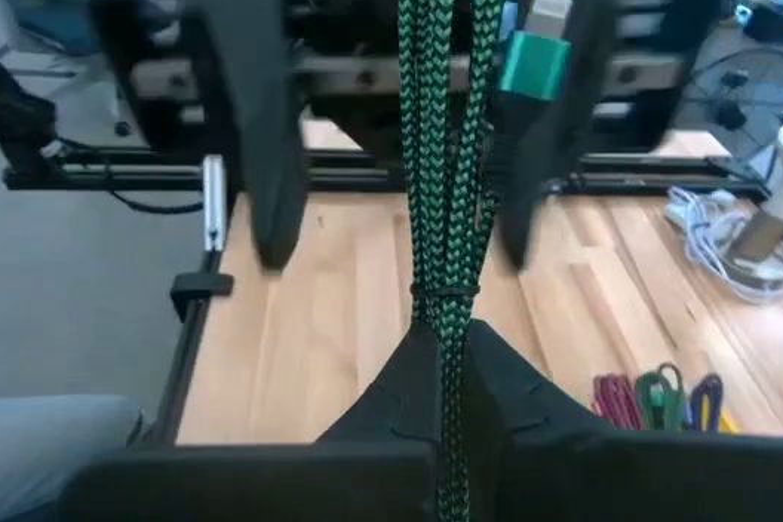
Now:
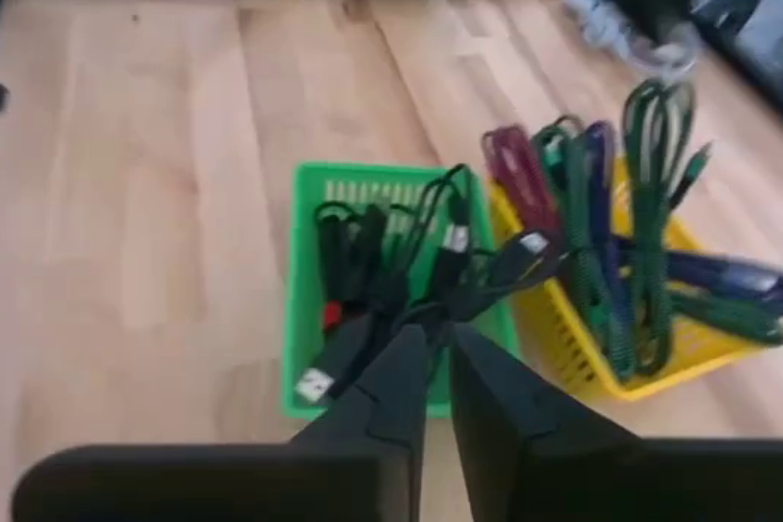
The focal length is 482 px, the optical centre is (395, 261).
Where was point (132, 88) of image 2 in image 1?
[316, 282]
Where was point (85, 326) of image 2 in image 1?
hidden
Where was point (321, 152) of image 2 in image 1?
hidden
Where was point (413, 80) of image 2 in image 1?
[530, 287]
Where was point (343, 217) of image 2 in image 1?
hidden
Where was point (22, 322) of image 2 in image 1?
hidden
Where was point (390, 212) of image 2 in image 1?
hidden
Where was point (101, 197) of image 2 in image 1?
[291, 377]
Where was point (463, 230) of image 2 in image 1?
hidden
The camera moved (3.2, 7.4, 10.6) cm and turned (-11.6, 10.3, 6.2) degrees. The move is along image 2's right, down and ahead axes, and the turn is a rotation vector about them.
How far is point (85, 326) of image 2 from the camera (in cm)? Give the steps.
In image 1: hidden, so can't triangulate
Depth by eye ~ 26.9 cm
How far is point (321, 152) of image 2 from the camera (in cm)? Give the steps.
In image 1: hidden, so can't triangulate
Depth by eye ~ 37.3 cm
